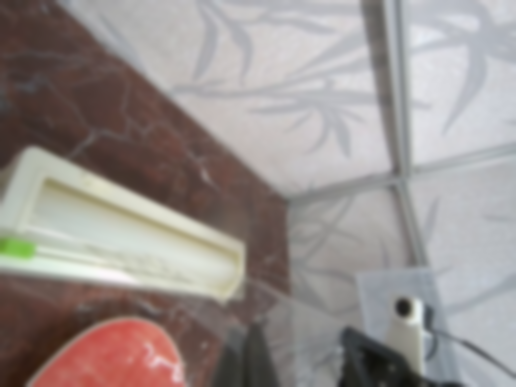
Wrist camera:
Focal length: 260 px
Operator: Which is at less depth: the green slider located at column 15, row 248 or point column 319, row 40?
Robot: the green slider located at column 15, row 248
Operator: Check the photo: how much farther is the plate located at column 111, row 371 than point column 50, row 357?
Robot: ~1.5 in
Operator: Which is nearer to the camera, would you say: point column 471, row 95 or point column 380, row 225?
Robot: point column 471, row 95
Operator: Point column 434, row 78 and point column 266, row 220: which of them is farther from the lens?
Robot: point column 266, row 220
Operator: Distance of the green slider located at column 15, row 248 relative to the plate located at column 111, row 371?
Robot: ~7.0 in
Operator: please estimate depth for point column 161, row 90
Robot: ~19.1 in
